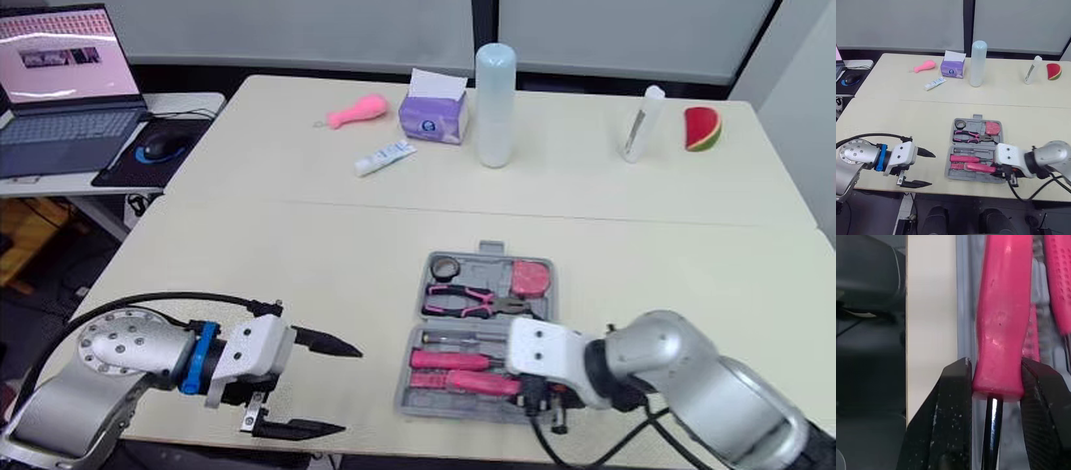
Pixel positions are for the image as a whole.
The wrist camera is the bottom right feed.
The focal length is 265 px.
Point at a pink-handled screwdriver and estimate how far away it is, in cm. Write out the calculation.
Pixel: (1000, 308)
Edge pixels: (978, 351), (1021, 354)
Size in pixels = sqrt((1021 - 978)**2 + (354 - 351)**2) = 43 px
Real size ~ 1.5 cm
Depth = focal length * real size / size in pixels = 265 * 1.5 / 43 = 9.2 cm
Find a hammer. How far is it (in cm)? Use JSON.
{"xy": [1061, 269], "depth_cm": 16.9}
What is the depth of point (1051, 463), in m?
0.060
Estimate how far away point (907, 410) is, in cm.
18.1
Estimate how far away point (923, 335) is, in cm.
18.7
